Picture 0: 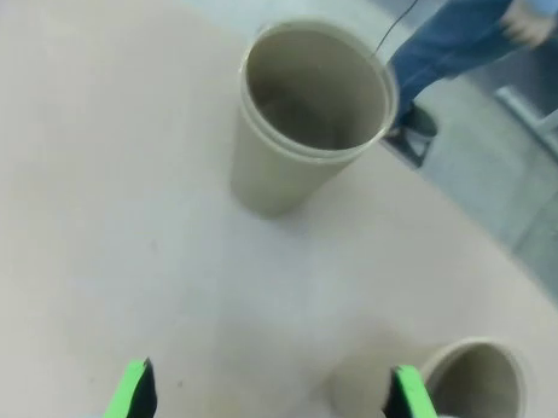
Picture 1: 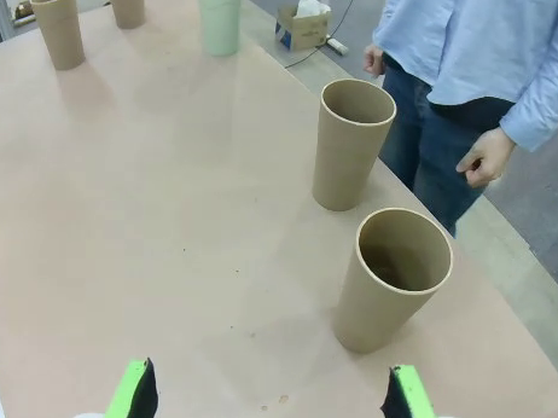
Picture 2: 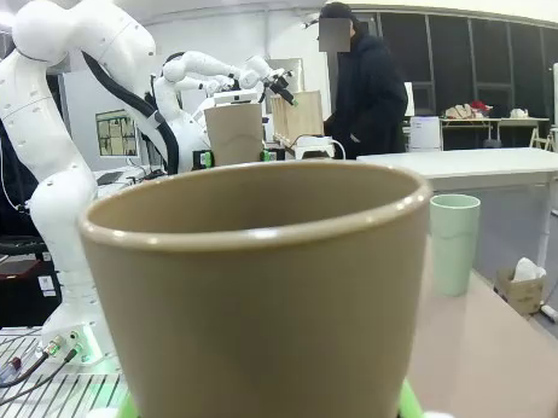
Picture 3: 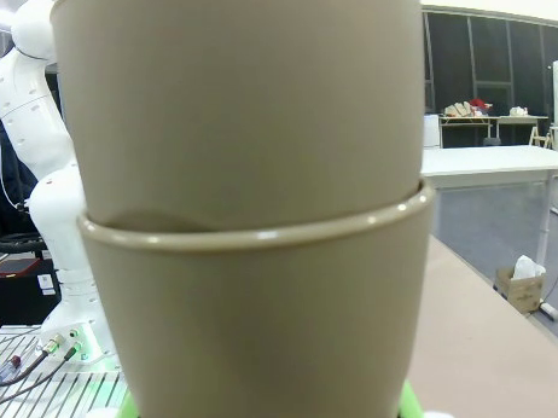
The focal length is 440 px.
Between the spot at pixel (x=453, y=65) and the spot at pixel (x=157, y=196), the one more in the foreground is the spot at pixel (x=157, y=196).
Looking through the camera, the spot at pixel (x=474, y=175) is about 172.3 cm away.
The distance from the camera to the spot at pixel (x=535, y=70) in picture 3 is 601.1 cm.
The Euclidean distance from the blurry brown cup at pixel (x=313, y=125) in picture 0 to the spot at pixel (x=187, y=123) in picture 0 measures 12.6 cm.
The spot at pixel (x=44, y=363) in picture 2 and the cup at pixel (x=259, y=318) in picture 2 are 93.5 cm apart.
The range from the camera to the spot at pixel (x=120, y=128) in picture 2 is 317.5 cm.
